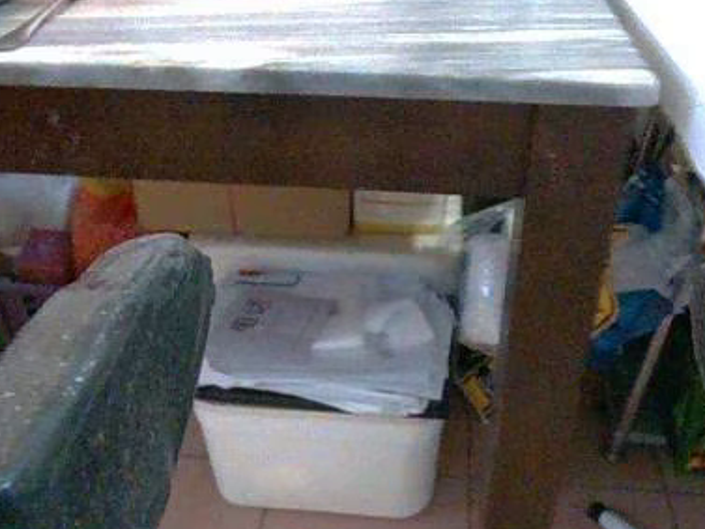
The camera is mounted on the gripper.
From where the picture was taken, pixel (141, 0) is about 568 millimetres away.
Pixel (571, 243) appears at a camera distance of 510 millimetres.
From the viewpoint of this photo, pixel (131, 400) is 74 millimetres away.
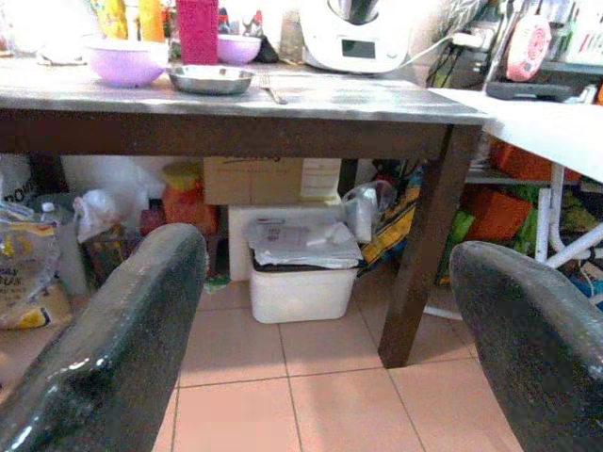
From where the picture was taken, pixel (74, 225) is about 1106 millimetres away.
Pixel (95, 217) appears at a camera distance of 1135 millimetres.
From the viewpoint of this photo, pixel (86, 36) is 1044 millimetres away.
